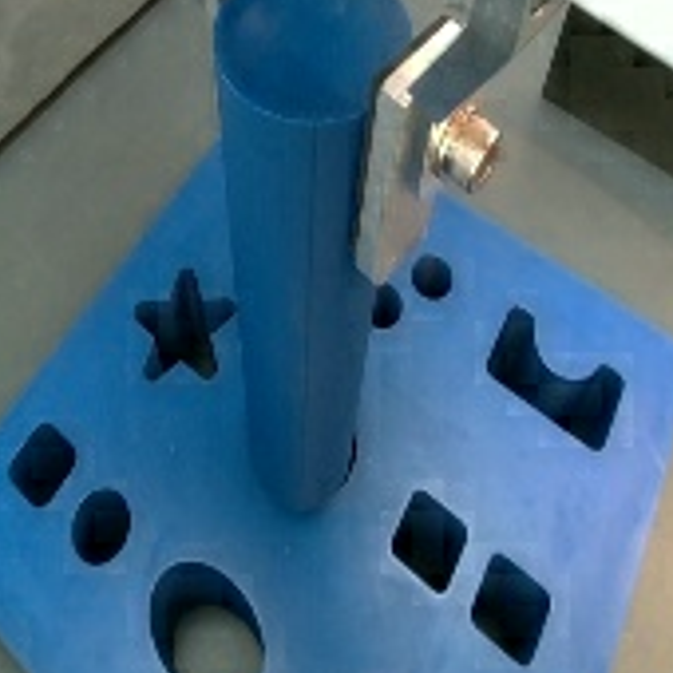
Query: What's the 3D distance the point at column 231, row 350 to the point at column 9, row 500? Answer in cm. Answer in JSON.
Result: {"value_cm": 9.9}
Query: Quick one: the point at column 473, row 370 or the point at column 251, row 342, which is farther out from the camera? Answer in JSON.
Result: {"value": "point at column 473, row 370"}
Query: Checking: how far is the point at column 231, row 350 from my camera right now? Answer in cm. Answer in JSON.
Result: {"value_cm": 26.6}
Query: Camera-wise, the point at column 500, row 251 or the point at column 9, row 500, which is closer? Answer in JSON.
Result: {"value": "point at column 9, row 500"}
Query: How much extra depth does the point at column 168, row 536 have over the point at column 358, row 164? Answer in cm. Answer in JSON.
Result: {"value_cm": 10.5}
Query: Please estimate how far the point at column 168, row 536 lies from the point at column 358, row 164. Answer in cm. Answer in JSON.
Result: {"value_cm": 15.0}
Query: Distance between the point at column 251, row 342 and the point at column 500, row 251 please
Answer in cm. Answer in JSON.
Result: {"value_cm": 15.6}
